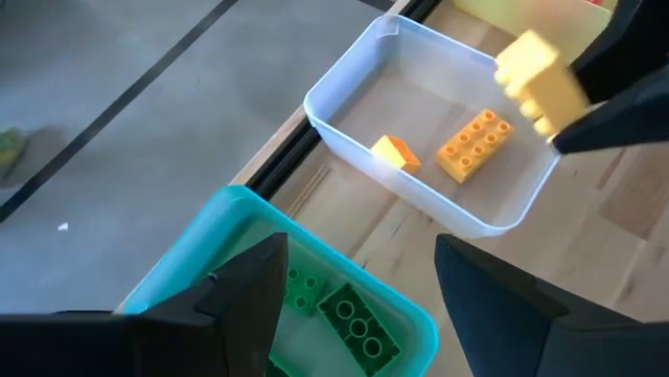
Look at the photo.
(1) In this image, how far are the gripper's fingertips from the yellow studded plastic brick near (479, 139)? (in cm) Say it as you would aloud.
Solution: Twenty-two centimetres.
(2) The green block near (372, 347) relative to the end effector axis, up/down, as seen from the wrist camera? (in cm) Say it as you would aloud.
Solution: Down: fourteen centimetres.
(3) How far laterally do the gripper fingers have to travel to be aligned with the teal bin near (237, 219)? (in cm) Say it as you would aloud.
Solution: Left: ten centimetres.
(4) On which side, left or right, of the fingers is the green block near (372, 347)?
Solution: Right.
